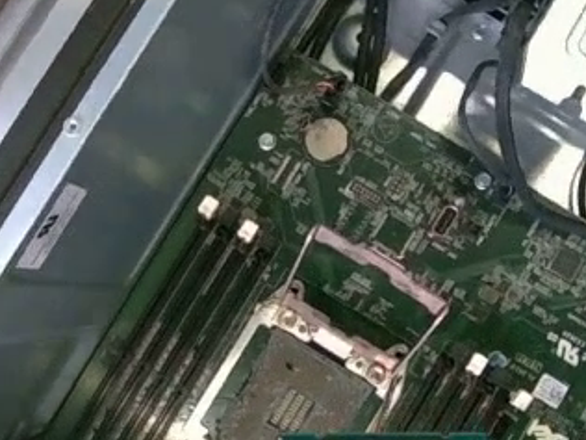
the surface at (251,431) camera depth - 32.7 centimeters.
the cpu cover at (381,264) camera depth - 32.4 centimeters.
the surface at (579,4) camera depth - 25.7 centimeters.
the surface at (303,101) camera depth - 34.5 centimeters.
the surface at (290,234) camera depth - 33.8 centimeters.
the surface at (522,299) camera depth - 32.6 centimeters.
